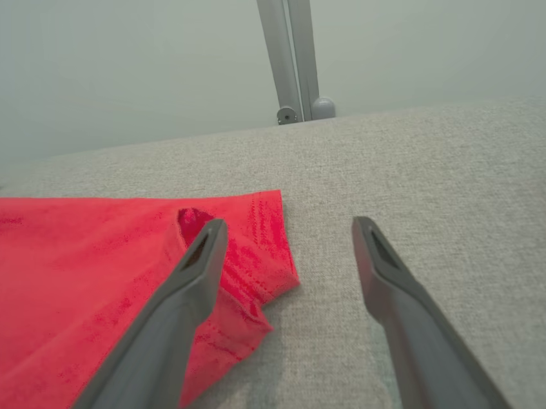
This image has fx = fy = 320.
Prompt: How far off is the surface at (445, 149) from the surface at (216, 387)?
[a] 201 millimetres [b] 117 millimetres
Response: a

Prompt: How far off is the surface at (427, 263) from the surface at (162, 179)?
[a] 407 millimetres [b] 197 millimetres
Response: b

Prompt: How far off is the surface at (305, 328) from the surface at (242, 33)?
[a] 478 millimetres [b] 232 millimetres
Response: a

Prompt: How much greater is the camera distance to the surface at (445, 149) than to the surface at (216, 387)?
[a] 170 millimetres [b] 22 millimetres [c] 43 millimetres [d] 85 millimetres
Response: d

